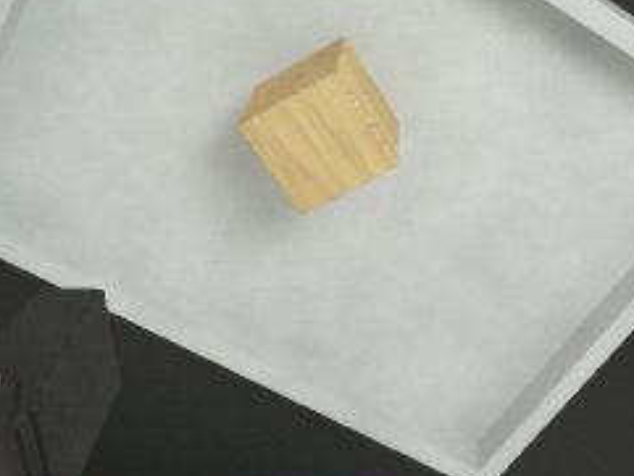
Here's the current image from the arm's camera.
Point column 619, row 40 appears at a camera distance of 9.8in.
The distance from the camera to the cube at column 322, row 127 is 9.9in.
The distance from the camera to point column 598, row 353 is 11.9in.
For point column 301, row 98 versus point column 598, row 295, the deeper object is point column 598, row 295.
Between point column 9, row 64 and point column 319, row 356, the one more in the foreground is point column 9, row 64.
